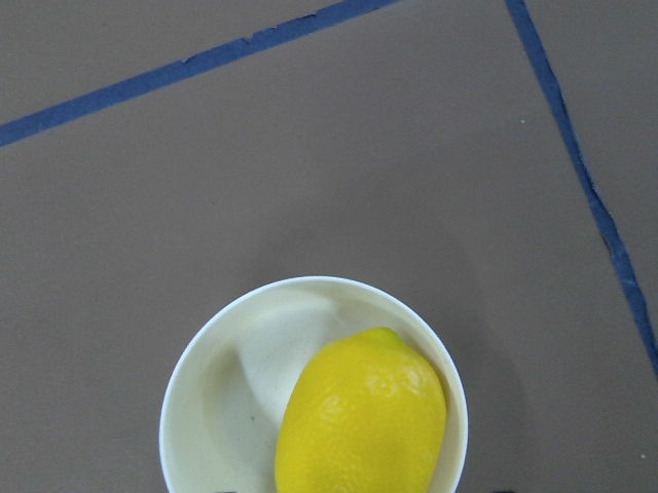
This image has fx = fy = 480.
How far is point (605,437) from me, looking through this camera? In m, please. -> 0.234
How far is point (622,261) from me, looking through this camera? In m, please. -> 0.236
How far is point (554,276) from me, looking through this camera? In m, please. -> 0.237
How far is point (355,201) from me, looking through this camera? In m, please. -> 0.234
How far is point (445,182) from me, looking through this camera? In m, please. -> 0.236
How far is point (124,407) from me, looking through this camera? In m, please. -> 0.225
